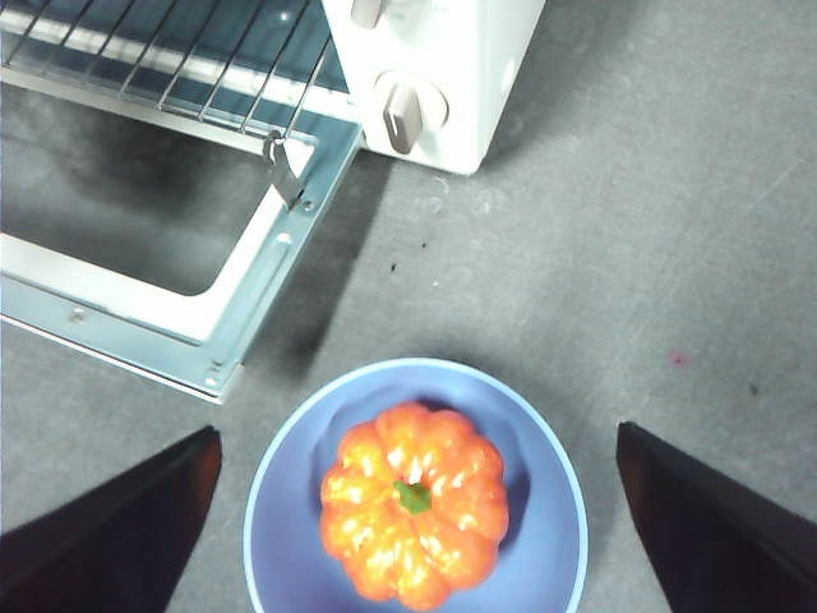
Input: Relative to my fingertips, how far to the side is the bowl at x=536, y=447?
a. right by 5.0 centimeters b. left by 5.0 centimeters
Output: a. right by 5.0 centimeters
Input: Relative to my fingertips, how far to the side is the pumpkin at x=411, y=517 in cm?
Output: left by 0.4 centimeters
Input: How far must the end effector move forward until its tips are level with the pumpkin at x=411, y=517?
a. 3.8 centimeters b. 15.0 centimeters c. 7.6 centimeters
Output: c. 7.6 centimeters
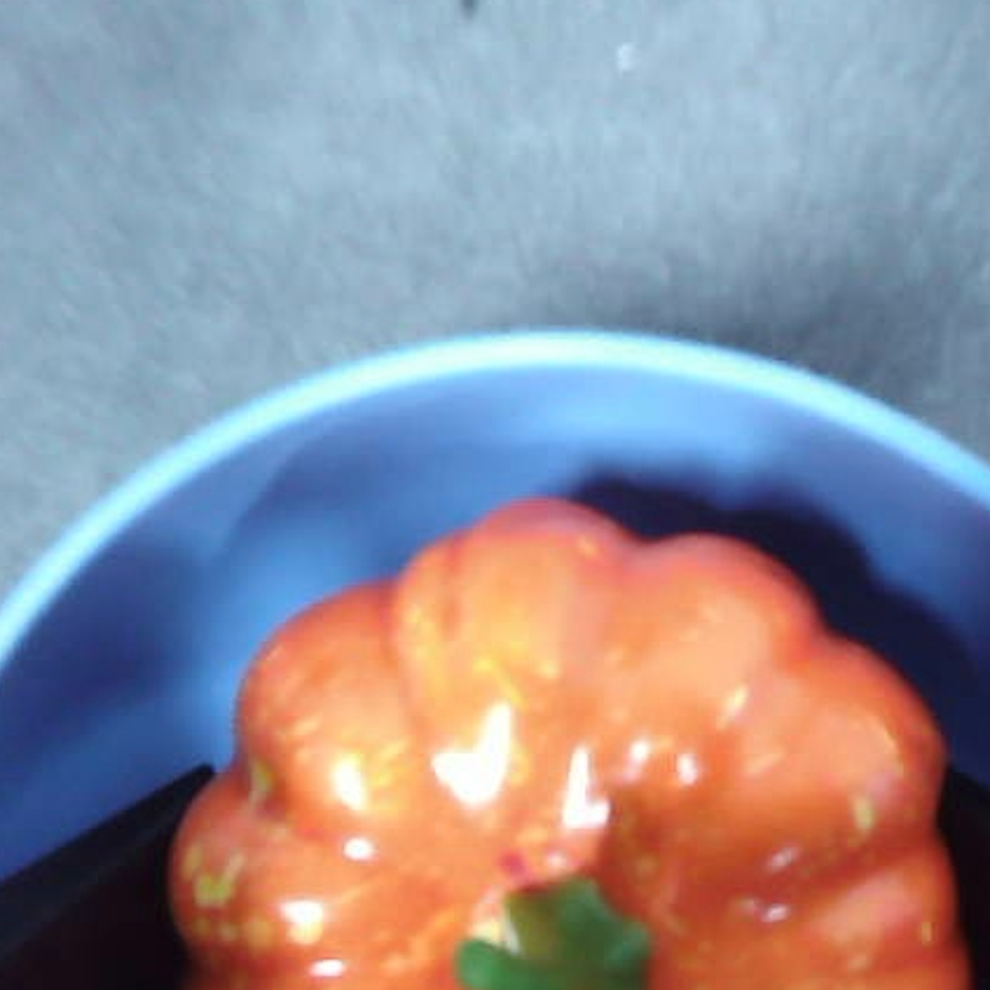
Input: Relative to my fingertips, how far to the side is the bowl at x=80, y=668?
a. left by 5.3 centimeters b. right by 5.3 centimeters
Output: a. left by 5.3 centimeters
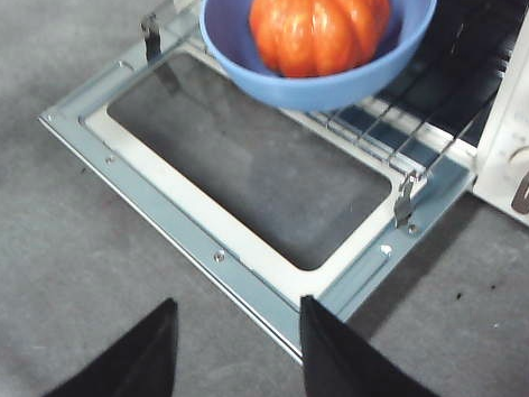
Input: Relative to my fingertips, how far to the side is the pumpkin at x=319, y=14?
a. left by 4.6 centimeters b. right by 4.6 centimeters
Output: b. right by 4.6 centimeters
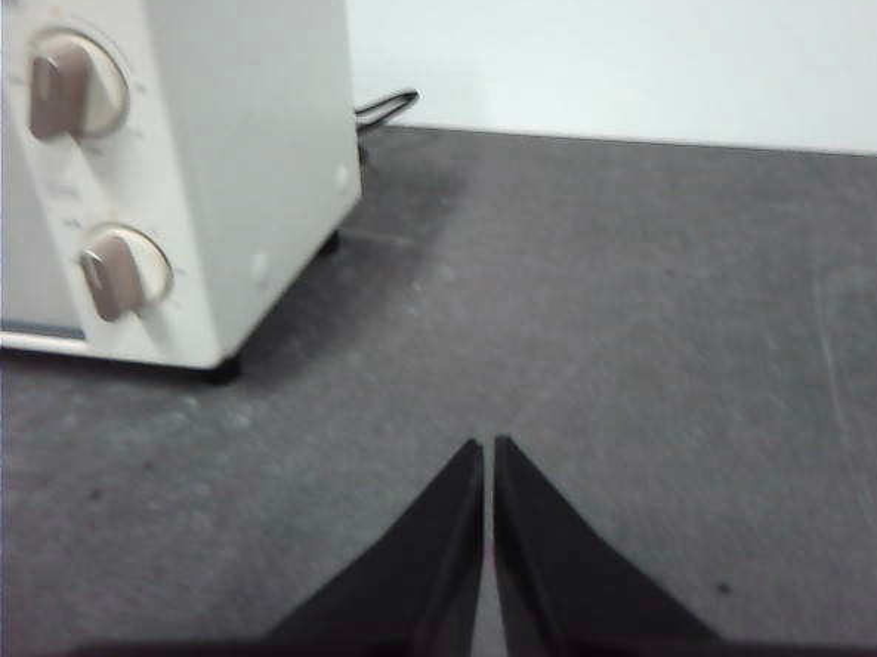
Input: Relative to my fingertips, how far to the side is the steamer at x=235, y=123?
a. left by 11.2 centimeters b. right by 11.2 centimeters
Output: a. left by 11.2 centimeters
